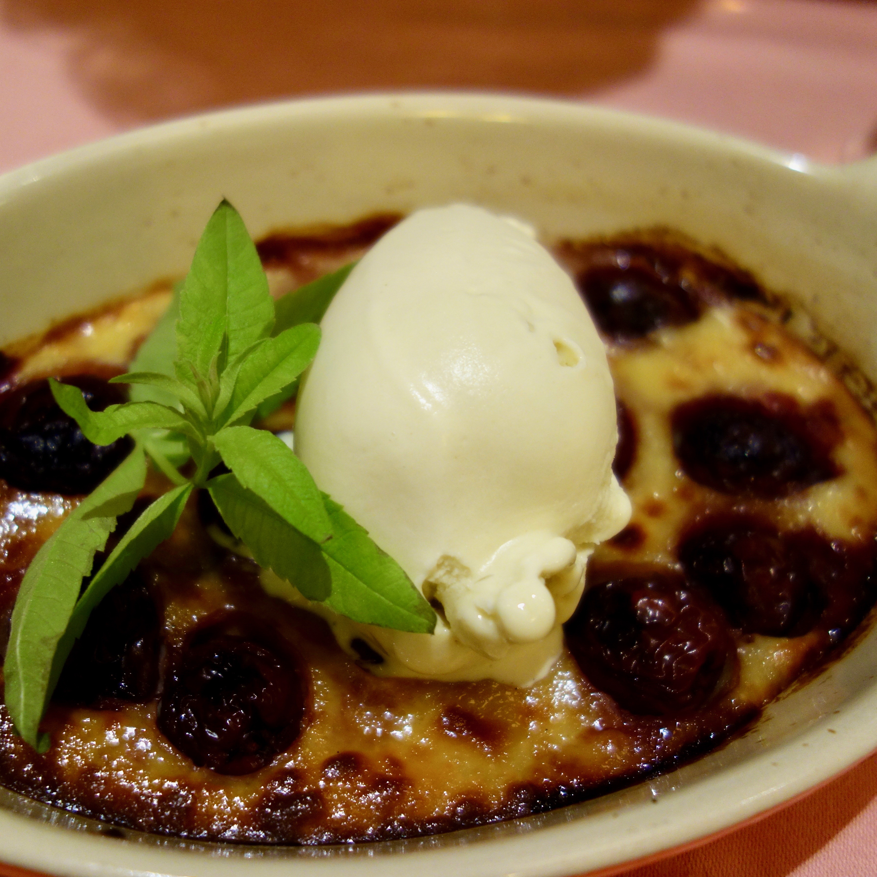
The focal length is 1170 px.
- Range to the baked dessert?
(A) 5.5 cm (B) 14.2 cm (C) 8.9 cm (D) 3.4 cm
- B
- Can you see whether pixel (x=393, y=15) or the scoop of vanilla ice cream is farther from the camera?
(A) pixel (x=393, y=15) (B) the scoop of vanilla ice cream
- A
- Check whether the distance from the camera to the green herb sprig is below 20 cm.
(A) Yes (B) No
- A
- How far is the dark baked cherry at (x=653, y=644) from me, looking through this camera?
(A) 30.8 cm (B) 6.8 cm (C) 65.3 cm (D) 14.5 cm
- D
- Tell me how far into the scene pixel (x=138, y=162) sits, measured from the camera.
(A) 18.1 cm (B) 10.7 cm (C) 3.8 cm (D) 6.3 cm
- A
